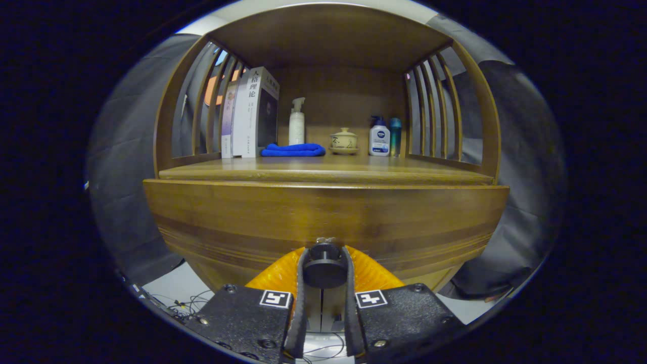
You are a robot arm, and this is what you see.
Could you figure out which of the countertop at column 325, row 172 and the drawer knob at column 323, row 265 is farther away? The countertop
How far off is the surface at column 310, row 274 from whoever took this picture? 105 millimetres
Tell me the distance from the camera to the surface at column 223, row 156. 344 millimetres
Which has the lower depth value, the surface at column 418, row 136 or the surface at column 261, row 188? The surface at column 261, row 188
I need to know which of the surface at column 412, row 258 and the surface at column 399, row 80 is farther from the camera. The surface at column 399, row 80
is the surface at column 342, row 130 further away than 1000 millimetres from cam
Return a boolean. False
